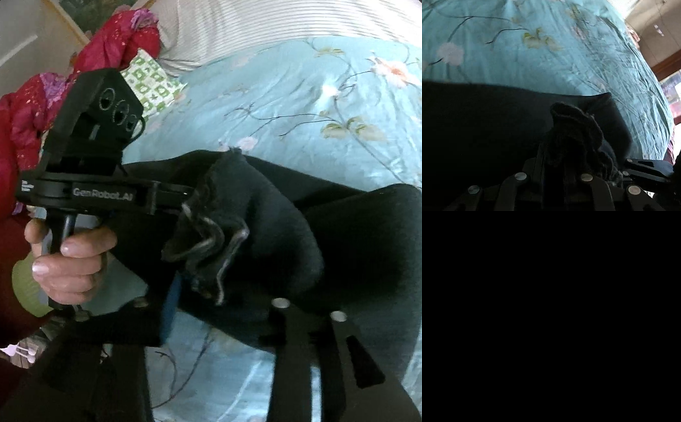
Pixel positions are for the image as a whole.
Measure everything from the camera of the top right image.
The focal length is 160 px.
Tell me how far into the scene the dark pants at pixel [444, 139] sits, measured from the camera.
Looks like 4.2 inches.
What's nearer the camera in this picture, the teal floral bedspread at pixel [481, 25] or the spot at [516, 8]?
The teal floral bedspread at pixel [481, 25].
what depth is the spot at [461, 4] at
6.0 inches or so.
